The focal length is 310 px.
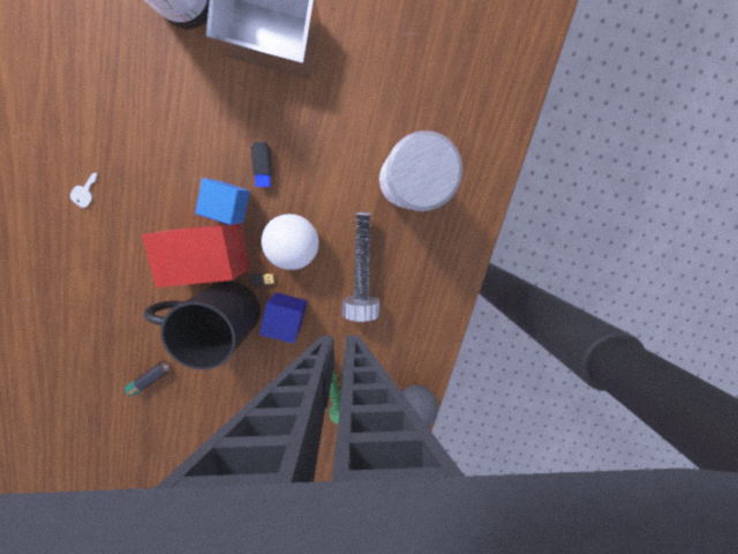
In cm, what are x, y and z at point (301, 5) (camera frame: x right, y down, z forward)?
(-6.8, -27.3, 31.6)

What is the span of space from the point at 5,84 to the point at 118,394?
1.312 feet

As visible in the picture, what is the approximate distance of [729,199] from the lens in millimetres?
1118

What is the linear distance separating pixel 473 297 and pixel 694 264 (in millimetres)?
1316

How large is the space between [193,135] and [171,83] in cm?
5.7

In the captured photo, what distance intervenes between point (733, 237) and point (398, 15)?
1543mm

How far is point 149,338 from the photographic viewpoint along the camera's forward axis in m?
0.43

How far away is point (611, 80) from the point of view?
3.342 ft

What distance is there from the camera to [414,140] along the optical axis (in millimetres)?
261

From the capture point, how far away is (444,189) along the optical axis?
27.1 centimetres

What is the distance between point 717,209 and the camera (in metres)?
1.13

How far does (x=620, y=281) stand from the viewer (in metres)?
1.19

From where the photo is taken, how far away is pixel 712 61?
3.314 feet

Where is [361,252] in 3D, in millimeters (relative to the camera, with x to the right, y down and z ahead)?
(-9, -30, 376)

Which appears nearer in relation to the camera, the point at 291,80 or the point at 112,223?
the point at 291,80

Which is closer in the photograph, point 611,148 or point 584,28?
point 584,28

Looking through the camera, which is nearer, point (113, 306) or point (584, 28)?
point (113, 306)
